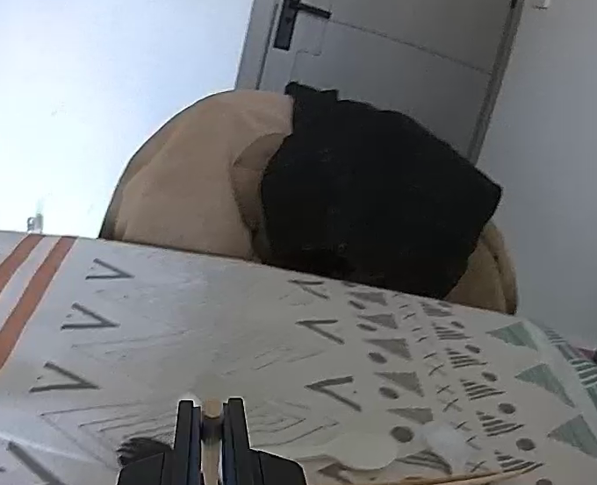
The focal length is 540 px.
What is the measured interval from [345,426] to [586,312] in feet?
3.600

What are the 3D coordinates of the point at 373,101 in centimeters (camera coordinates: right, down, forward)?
(25.7, -46.5, 174.1)

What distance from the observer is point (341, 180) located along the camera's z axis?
0.617 m

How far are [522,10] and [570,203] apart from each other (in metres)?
0.746

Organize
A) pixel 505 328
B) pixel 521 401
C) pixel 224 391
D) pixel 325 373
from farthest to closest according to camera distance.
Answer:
pixel 505 328
pixel 521 401
pixel 325 373
pixel 224 391

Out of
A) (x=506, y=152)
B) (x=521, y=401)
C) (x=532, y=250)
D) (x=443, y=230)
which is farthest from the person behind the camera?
(x=506, y=152)

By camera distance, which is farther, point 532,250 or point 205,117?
point 532,250

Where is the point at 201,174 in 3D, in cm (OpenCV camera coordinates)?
(-10.7, -7.6, 59.5)

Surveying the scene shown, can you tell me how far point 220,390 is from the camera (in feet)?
1.200

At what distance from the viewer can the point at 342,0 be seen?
5.187 feet

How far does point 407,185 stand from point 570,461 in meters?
0.369

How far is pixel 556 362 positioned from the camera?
0.559 metres

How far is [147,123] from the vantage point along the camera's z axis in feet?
5.432

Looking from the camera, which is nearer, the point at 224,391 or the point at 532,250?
the point at 224,391

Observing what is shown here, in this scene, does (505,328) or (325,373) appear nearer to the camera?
(325,373)

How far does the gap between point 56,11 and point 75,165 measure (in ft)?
1.707

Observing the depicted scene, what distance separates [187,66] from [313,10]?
1.423 feet

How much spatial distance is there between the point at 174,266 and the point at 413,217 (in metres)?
0.294

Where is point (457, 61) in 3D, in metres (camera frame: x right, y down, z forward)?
(0.559, -0.614, 1.725)

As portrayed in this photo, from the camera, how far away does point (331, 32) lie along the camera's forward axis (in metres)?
1.620

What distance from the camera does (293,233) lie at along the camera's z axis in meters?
0.613

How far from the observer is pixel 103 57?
1.540 metres

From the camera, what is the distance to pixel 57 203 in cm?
171.5
